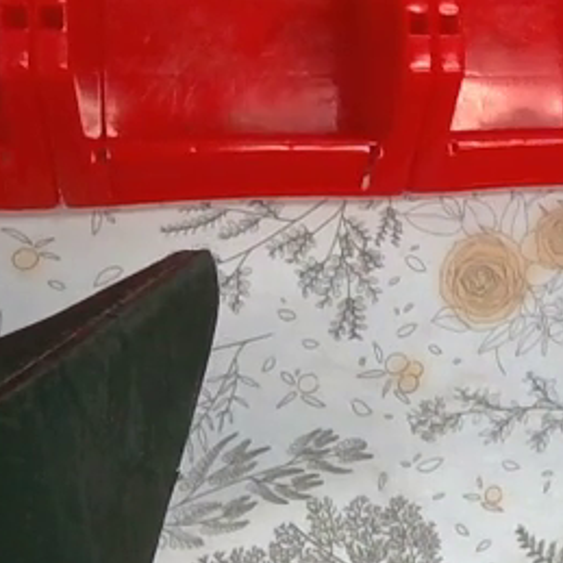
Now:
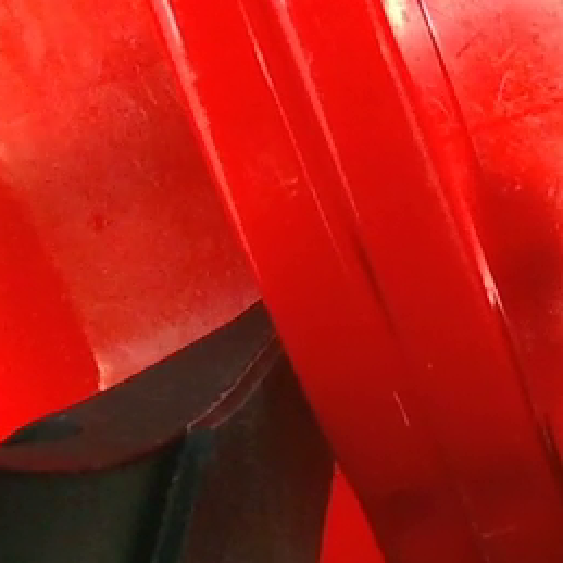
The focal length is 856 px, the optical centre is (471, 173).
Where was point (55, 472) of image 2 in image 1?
on the gripper
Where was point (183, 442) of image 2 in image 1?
on the gripper
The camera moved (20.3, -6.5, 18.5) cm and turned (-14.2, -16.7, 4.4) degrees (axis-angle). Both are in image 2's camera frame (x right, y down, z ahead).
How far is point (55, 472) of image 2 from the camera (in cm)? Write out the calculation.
Same point in image 1: it moves with the camera, so can't triangulate
Depth ≈ 4.6 cm
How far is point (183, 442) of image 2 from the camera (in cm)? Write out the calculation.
Same point in image 1: it moves with the camera, so can't triangulate
Depth ≈ 6.9 cm
